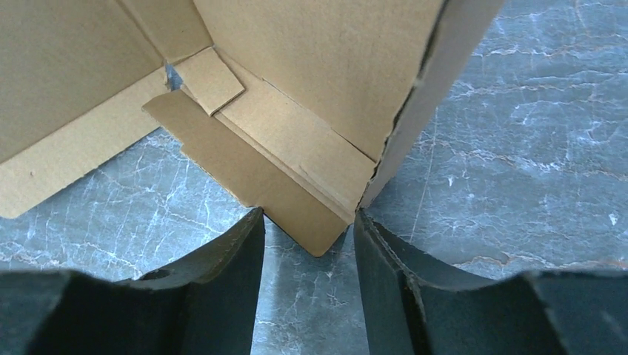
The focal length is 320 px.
Taken left-right from the claw, the box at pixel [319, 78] is located 0.5 cm right.
